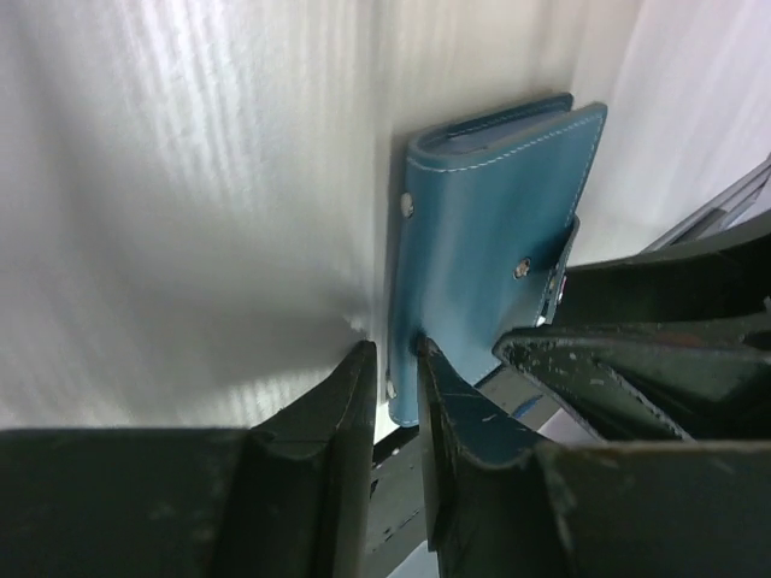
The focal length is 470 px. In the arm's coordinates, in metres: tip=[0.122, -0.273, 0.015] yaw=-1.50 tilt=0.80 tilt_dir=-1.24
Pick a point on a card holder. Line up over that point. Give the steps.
Card holder: pixel (496, 180)
Where the gripper would land: (394, 350)
Error right in the picture ~ 0.026 m
Error up in the picture ~ 0.054 m
Picture right, in the arm's axes = (cos(yaw), sin(yaw)) = (cos(-1.50), sin(-1.50)) = (0.071, -0.997)
Picture up, in the arm's axes = (-sin(yaw), cos(yaw)) = (0.997, 0.071)
Move = error right * picture right + error up * picture up = 0.026 * (0.071, -0.997) + 0.054 * (0.997, 0.071) = (0.056, -0.022) m
Target = tip + move = (0.122, -0.273) + (0.056, -0.022) = (0.178, -0.295) m
Length of the move = sqrt(0.056**2 + (-0.022)**2) = 0.060 m
Lined up already (within 0.02 m)? 0.060 >= 0.02, so no
